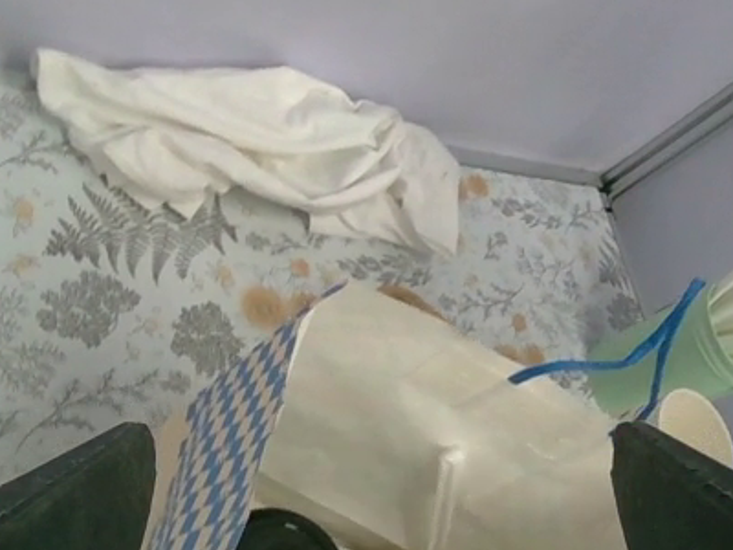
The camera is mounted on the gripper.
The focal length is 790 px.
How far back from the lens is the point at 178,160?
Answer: 61.9 cm.
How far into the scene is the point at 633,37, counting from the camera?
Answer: 78.7 cm.
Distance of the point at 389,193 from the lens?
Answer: 73.3 cm.
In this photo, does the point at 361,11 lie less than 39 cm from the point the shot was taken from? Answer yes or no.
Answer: No.
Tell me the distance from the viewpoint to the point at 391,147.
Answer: 72.9 cm.
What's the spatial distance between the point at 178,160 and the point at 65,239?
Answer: 10.3 cm.
